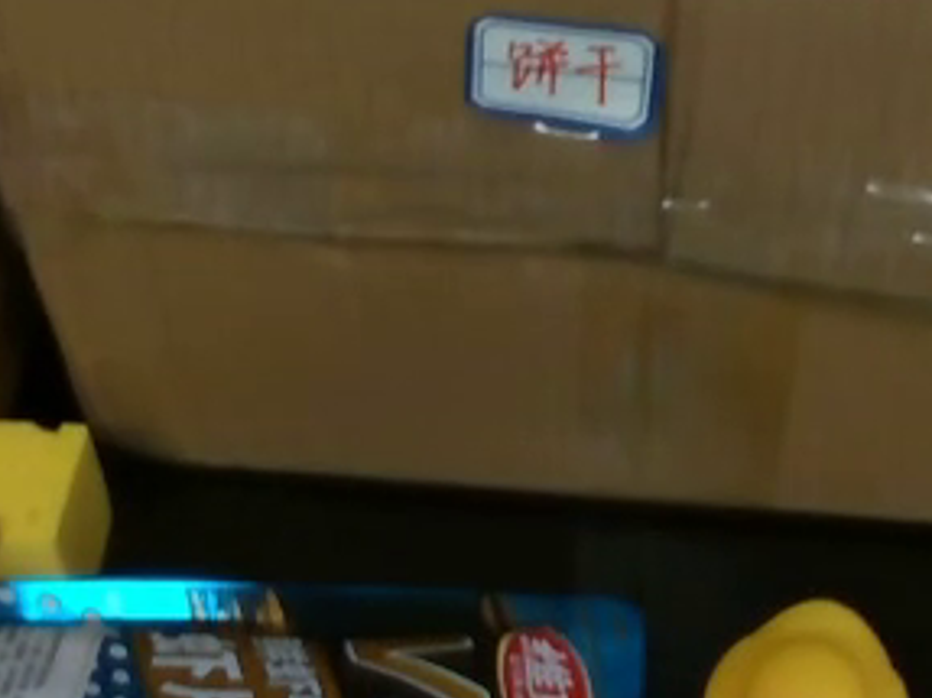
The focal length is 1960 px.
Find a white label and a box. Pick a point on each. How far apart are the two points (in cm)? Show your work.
White label: at (566, 76), depth: about 38.9 cm
Box: at (644, 21), depth: about 37.7 cm
Offset across the image: about 1.8 cm
Depth offset = 38.9 - 37.7 = 1.2 cm
Total distance = sqrt(offset across the image^2 + depth offset^2) = sqrt(1.8^2 + 1.2^2) = 2.2 cm
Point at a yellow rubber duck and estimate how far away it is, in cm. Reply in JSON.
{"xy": [803, 696], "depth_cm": 42.8}
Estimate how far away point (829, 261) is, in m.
0.422
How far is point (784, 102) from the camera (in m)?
0.388
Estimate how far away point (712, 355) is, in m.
0.459
